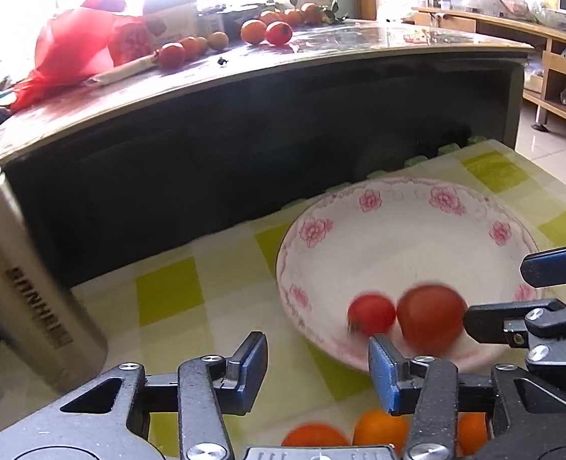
### I want the depth gap: how far behind the spot at [176, 260] is the spot at [555, 17]?
About 68.4 cm.

### Need to know the nearer one: the spot at [551, 83] or the spot at [518, 251].
The spot at [518, 251].

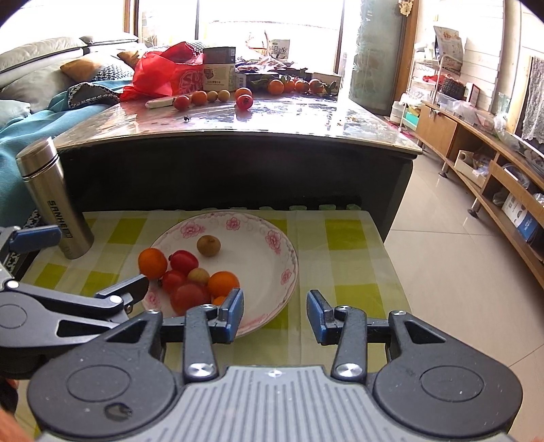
### I want the depth gap: how far behind the spot at [267, 287] is the spot at [386, 228]?
About 14.0 cm.

### Need to know the nearer one: the spot at [225, 363] or the spot at [322, 96].
The spot at [225, 363].

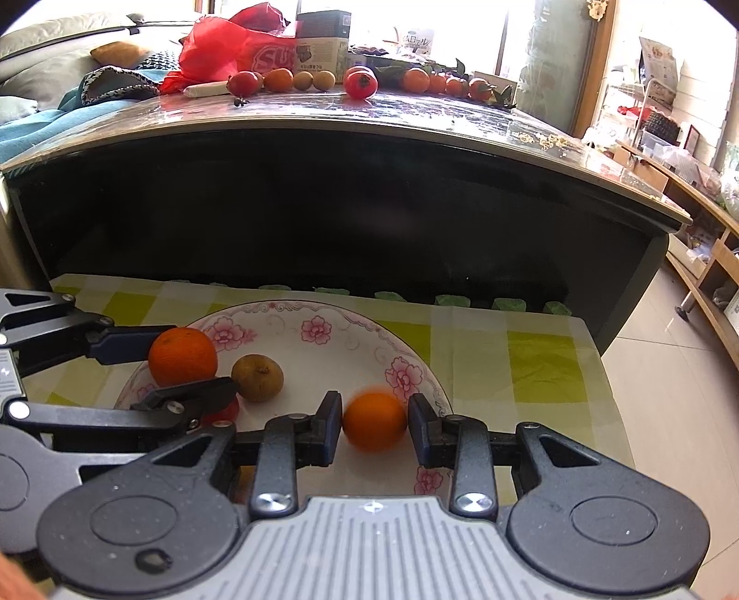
### Need to know the nearer one: the spot at [356, 102] or the spot at [312, 146].
The spot at [312, 146].

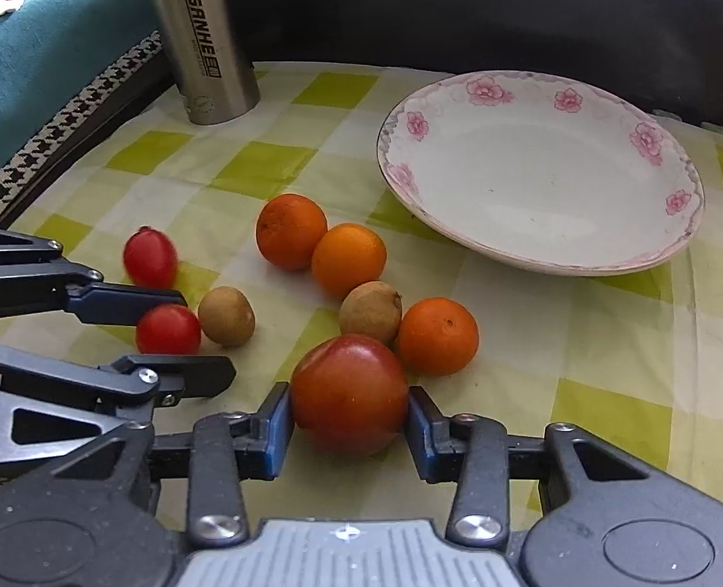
### Need to know the nearer one: the spot at [51, 19] or the spot at [428, 343].
The spot at [428, 343].

